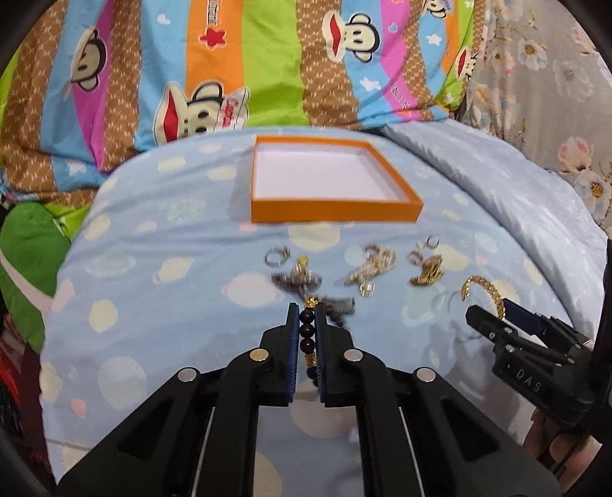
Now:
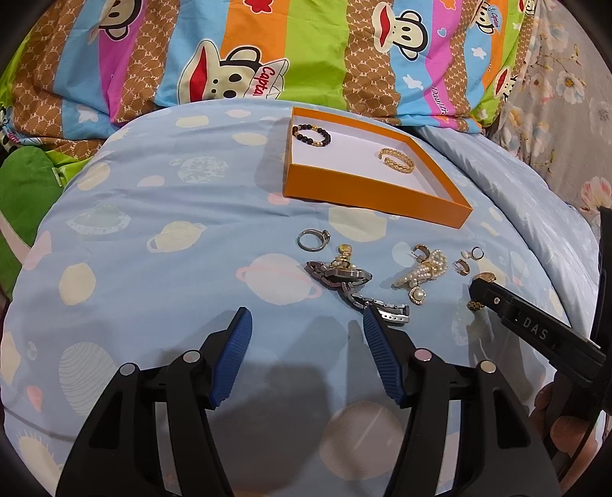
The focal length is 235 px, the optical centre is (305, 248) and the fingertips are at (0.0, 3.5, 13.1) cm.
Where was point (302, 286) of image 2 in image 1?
[269, 294]
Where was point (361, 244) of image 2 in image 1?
[317, 253]
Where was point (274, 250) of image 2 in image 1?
[247, 269]
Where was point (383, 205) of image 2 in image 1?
[337, 216]
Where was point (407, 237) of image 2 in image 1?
[360, 239]
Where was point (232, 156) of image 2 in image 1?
[208, 193]
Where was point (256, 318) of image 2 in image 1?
[237, 321]
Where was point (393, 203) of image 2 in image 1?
[346, 213]
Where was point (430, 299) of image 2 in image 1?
[380, 291]
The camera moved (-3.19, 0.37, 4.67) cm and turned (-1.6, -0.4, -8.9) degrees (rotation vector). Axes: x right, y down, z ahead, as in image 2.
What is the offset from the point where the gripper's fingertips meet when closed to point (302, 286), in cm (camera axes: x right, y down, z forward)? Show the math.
In image 1: (269, 294)
Lens distortion: small
Without the rotation = (269, 294) rotated by (1.6, 0.4, 8.9) degrees = (265, 281)
Shift in x = 265 − 302 = -37 px
Pixels from centre = 265 − 305 = -40 px
Depth = (focal length × move right − pixels from centre × move ahead) / shift = (235 × (-3.19) − (-40) × 4.67) / (-37) = (-749.65 − (-186.8)) / (-37) = -562.85 / (-37) = 15.2 cm
Right of the camera = (x − centre x) × depth / focal length = (302 − 305) × 15.2 / 235 = -0.2 cm
Down from the camera = (y − centre y) × depth / focal length = (286 − 248) × 15.2 / 235 = 2.5 cm
From the fingertips = (right, down, depth) − fingertips = (-0.2, 2.5, 15.2) − (0.0, 3.5, 13.1) = (-0.2, -1.0, 2.1) cm
Is that point where the fingertips would close? no
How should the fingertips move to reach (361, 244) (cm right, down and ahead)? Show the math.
In image 1: (317, 253)
Lens distortion: small
Without the rotation = (317, 253) rotated by (1.6, 0.4, 8.9) degrees = (318, 248)
Shift in x = 318 − 361 = -43 px
Pixels from centre = 318 − 305 = 13 px
Depth = (focal length × move right − pixels from centre × move ahead) / shift = (235 × (-3.19) − 13 × 4.67) / (-43) = (-749.65 − 60.71) / (-43) = -810.36 / (-43) = 18.8 cm
Right of the camera = (x − centre x) × depth / focal length = (361 − 305) × 18.8 / 235 = 4.5 cm
Down from the camera = (y − centre y) × depth / focal length = (244 − 248) × 18.8 / 235 = -0.3 cm
From the fingertips = (right, down, depth) − fingertips = (4.5, -0.3, 18.8) − (0.0, 3.5, 13.1) = (4.5, -3.8, 5.7) cm
Is that point where the fingertips would close? no
